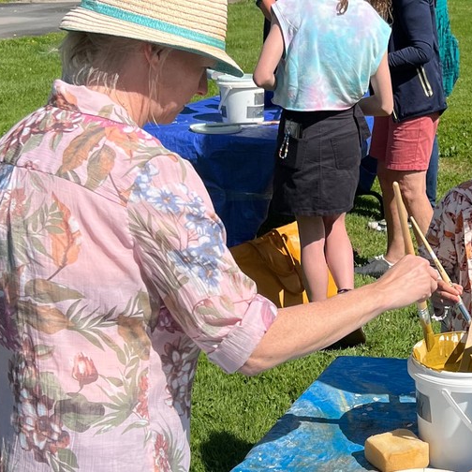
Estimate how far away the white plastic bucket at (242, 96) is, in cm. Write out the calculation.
Endpoints: (245, 73), (245, 124)
Actual size ≈ 29.2 cm
Size in pixels = 124 - 73 = 51 px
Focal length ≈ 890 px
Depth = focal length · actual size / size in pixels = 890 · 29.2 / 51 = 509.6 cm
